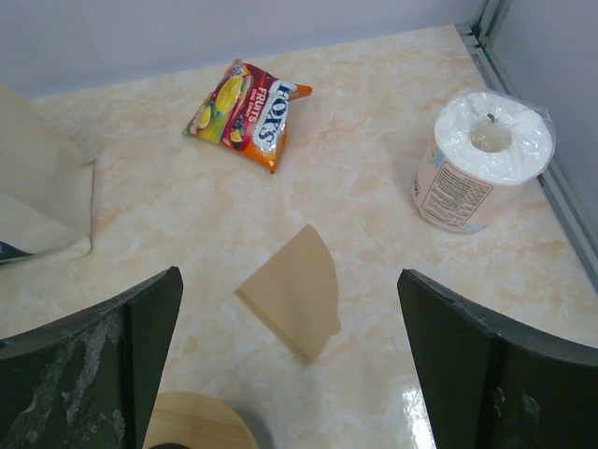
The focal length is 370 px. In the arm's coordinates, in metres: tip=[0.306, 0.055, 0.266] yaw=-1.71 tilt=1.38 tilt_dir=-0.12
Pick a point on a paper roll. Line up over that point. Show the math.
Paper roll: pixel (492, 144)
Spot straight below the gripper: (320, 369)
Gap right in the image ≈ 0.173 m
Gap up in the image ≈ 0.178 m
Image right, in the arm's axes = (cos(yaw), sin(yaw)) = (cos(-1.71), sin(-1.71)) = (-0.139, -0.990)
Image up, in the arm's axes = (-sin(yaw), cos(yaw)) = (0.990, -0.139)
Move = gap right × image right + gap up × image up = 0.173 × (-0.139, -0.990) + 0.178 × (0.990, -0.139) = (0.152, -0.196) m
Goal = tip + move = (0.306, 0.055) + (0.152, -0.196) = (0.458, -0.141) m
Distance to move = √(0.152² + (-0.196)²) = 0.248 m
Lined up to begin with (within 0.02 m)? 0.248 ≥ 0.02, so no
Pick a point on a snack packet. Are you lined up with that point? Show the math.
Snack packet: pixel (241, 117)
Spot straight below the gripper: (320, 369)
Gap right in the image ≈ -0.088 m
Gap up in the image ≈ 0.296 m
Image right, in the arm's axes = (cos(yaw), sin(yaw)) = (cos(-1.71), sin(-1.71)) = (-0.139, -0.990)
Image up, in the arm's axes = (-sin(yaw), cos(yaw)) = (0.990, -0.139)
Move = gap right × image right + gap up × image up = -0.088 × (-0.139, -0.990) + 0.296 × (0.990, -0.139) = (0.305, 0.046) m
Goal = tip + move = (0.306, 0.055) + (0.305, 0.046) = (0.611, 0.101) m
Distance to move = √(0.305² + 0.046²) = 0.308 m
Lined up (within 0.02 m)? 0.308 ≥ 0.02, so no
